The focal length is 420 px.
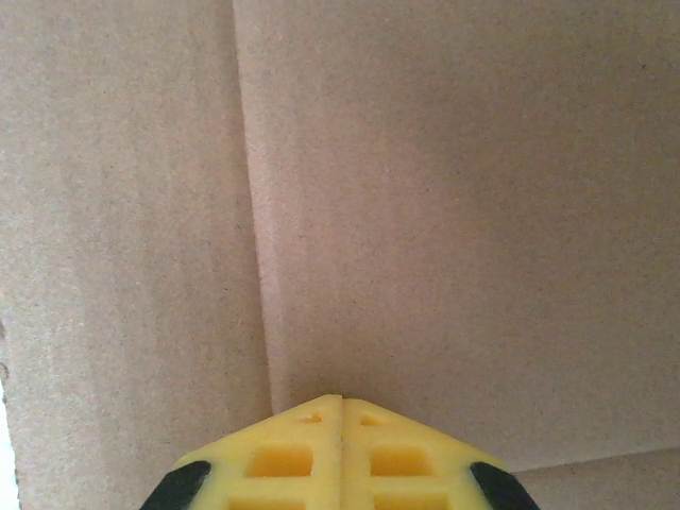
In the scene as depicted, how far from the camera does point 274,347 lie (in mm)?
91

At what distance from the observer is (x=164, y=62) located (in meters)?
0.084

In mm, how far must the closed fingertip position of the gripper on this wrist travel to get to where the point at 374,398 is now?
9

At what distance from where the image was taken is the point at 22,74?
81 millimetres

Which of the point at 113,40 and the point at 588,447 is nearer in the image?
the point at 113,40

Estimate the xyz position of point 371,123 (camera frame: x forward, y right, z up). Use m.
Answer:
(0.090, 0.007, 0.029)

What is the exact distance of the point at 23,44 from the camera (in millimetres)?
81

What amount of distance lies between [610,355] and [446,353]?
0.042 meters

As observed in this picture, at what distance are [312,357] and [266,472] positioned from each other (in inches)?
1.08

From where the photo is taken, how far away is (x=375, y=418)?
8.0cm

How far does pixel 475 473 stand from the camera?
60 millimetres

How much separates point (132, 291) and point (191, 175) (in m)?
0.027

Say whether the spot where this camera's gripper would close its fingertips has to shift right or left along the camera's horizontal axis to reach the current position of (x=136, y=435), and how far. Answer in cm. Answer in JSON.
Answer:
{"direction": "left", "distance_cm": 4.4}

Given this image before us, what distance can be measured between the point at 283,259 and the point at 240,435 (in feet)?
0.117

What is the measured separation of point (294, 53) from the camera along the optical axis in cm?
8.7

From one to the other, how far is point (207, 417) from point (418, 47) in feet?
0.303

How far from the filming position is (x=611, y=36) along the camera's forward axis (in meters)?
0.094

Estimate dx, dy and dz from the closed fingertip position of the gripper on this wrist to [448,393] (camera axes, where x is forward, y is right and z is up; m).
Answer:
(0.004, 0.025, 0.005)

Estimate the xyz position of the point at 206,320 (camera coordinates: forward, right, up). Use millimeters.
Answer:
(89, -28, -13)

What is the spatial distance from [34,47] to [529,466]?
0.142m

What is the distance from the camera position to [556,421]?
3.96 inches

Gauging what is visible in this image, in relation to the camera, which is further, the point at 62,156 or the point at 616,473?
the point at 616,473

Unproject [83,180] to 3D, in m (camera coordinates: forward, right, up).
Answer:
(0.084, -0.052, 0.016)

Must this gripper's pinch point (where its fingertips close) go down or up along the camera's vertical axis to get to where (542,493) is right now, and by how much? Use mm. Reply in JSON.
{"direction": "down", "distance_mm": 22}

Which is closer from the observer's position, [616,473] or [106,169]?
[106,169]
